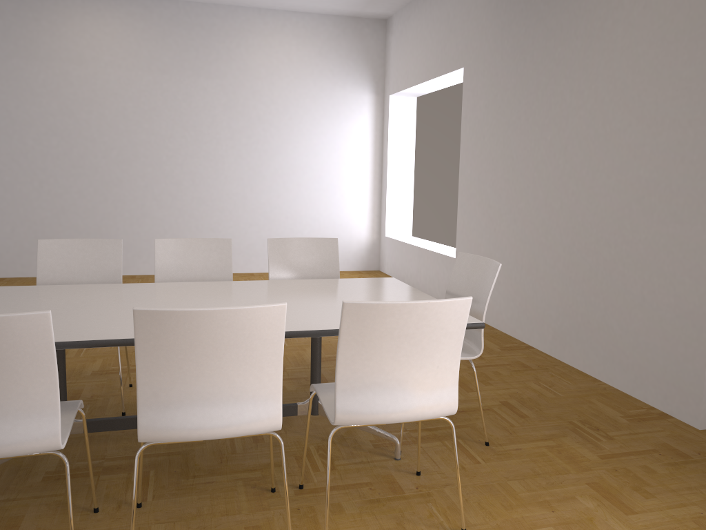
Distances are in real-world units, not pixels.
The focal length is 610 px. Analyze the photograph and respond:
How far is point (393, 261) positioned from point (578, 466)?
5.47m

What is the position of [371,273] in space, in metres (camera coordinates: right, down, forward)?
(0.27, 0.30, 8.57)

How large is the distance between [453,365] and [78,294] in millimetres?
1936

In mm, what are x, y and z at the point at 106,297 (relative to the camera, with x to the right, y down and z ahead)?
(-1216, 221, 3015)

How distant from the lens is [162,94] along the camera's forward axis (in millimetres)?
7806

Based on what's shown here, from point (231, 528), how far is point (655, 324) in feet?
8.92

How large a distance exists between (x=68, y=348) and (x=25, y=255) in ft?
20.4

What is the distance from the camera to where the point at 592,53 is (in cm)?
421

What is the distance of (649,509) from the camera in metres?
2.53

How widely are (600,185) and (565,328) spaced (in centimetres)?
110

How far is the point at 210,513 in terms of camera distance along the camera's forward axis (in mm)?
2428

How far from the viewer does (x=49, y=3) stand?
7.35 metres

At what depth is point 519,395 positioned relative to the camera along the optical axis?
12.6 feet

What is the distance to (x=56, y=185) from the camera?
25.0 feet

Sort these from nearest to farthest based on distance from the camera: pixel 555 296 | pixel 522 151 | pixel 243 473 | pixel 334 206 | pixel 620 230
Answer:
pixel 243 473 → pixel 620 230 → pixel 555 296 → pixel 522 151 → pixel 334 206

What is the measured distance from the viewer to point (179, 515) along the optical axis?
94.6 inches

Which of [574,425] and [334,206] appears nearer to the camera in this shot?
[574,425]

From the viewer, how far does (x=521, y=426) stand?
11.0 ft

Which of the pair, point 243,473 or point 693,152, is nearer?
point 243,473

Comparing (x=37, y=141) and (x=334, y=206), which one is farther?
(x=334, y=206)

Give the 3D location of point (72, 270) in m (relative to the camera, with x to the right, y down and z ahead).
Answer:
(-1.68, 0.11, 3.66)

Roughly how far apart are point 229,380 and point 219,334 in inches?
7.2

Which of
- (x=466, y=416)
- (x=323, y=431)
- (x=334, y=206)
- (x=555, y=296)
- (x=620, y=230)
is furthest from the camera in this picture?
(x=334, y=206)
